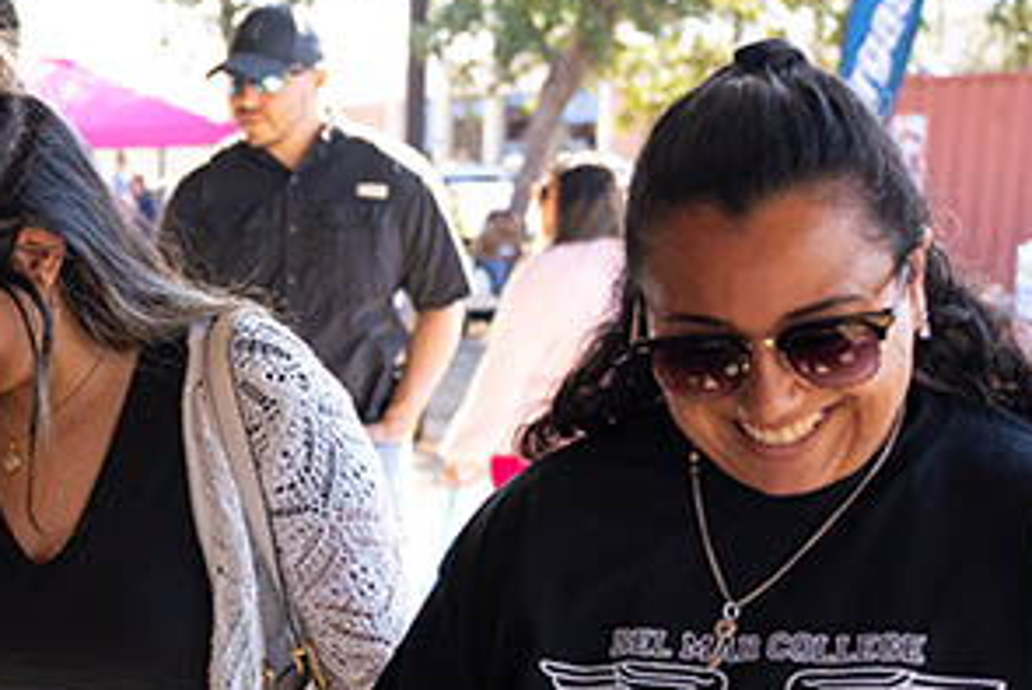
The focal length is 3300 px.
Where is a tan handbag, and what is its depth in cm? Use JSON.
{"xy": [285, 674], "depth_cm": 245.7}
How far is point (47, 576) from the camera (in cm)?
243.4
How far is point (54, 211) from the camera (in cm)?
239.6
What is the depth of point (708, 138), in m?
1.927
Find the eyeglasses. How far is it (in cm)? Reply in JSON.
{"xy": [792, 345], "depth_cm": 189.7}
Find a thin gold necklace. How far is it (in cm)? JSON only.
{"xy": [799, 555], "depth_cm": 195.1}
